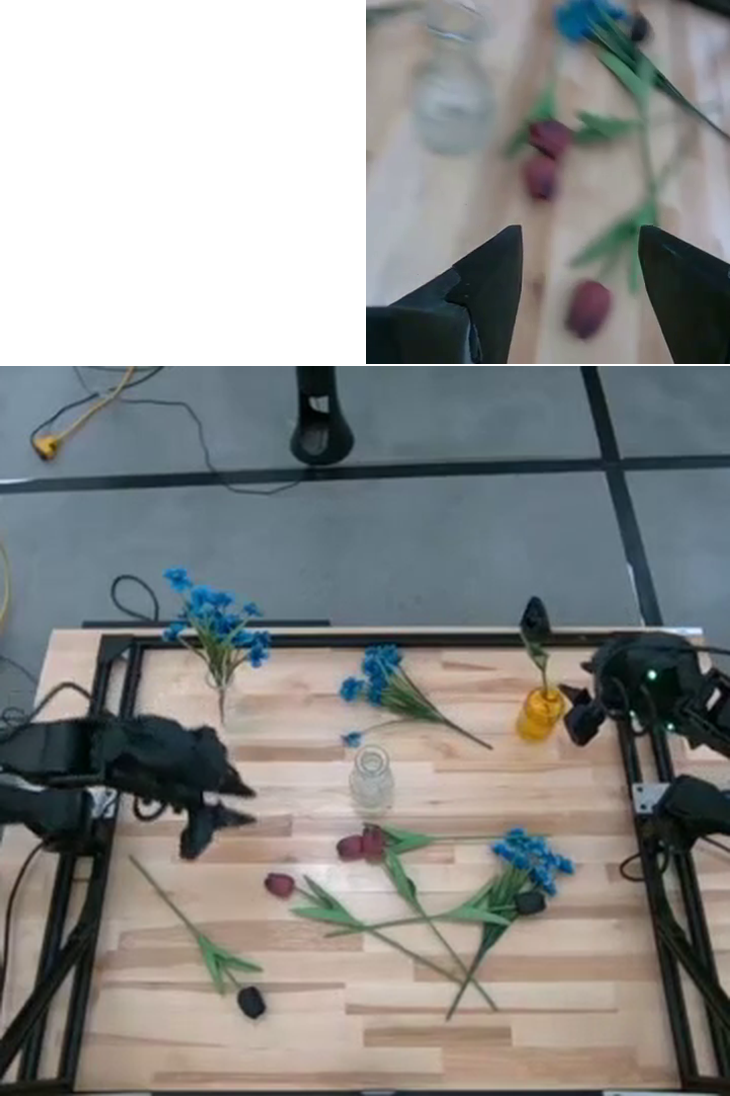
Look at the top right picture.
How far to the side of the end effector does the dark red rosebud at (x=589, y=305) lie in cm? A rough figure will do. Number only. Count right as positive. 2
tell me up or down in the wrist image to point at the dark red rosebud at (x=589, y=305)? down
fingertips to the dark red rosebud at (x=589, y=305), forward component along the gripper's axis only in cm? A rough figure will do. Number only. 12
